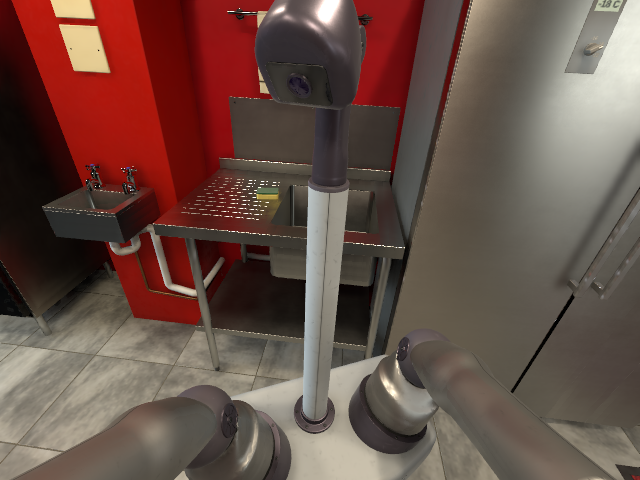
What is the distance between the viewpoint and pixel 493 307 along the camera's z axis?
1.145m

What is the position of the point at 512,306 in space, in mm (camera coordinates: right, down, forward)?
(717, 248, 1133)

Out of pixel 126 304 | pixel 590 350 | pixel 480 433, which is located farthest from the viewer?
pixel 126 304

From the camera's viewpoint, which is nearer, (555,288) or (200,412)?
(200,412)

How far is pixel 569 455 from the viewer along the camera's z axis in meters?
0.282

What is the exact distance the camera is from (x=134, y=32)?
3.617 ft

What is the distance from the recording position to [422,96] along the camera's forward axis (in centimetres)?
109.0

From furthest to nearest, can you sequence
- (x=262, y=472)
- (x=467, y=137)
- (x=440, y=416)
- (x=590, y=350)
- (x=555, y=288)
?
(x=440, y=416) → (x=590, y=350) → (x=555, y=288) → (x=467, y=137) → (x=262, y=472)

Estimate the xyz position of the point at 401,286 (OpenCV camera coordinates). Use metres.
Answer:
(0.307, 0.175, 1.146)

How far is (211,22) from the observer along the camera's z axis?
53.10 inches

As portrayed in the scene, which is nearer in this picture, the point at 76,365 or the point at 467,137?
the point at 467,137

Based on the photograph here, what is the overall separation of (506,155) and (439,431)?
1.270 metres

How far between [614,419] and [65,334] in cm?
290.6

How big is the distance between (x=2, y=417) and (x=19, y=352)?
405 mm

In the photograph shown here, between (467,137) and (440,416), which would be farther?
(440,416)

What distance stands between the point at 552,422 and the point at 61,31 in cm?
269.0

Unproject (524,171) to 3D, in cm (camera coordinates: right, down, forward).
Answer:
(59.0, -19.8, 87.7)

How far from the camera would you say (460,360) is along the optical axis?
1.516 ft

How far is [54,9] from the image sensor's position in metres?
1.085

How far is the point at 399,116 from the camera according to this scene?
146.4cm

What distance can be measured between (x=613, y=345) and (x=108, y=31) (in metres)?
2.239

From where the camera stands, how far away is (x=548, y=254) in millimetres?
1006

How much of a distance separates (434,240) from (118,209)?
4.012 feet
